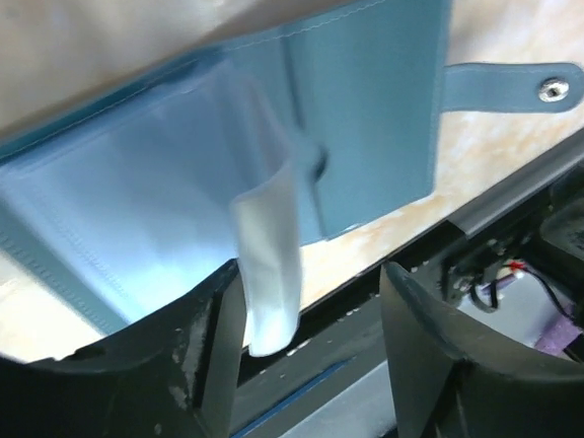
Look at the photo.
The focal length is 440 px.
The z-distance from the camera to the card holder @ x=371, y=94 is sixteen centimetres.
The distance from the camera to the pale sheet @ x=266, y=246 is twelve centimetres.
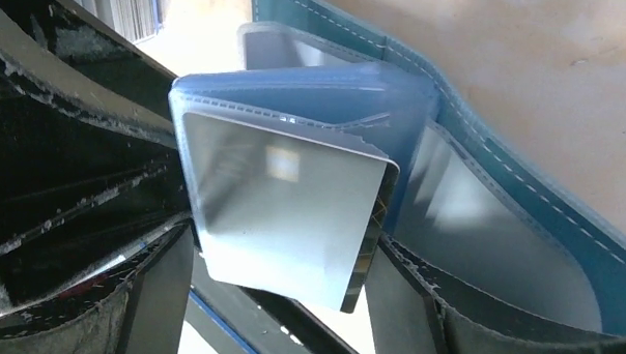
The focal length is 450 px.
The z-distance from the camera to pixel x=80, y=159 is eleven centimetres.
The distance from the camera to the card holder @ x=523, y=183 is thirteen centimetres.
